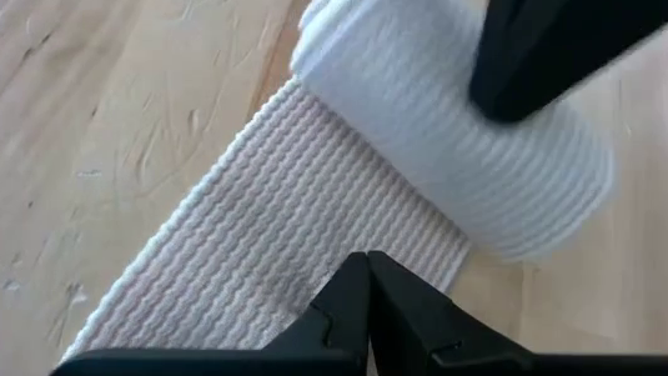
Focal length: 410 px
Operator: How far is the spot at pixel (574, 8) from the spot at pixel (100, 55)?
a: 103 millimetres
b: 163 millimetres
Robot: a
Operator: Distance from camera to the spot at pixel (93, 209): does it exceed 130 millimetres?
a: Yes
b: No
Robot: b
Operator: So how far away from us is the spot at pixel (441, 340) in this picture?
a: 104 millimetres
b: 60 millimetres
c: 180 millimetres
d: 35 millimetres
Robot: b
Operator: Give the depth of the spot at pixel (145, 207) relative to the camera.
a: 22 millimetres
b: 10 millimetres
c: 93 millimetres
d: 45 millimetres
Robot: c
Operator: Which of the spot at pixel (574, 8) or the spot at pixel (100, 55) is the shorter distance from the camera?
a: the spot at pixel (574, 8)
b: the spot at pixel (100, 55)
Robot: a
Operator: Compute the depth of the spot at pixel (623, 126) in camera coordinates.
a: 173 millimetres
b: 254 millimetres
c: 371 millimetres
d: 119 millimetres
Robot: a
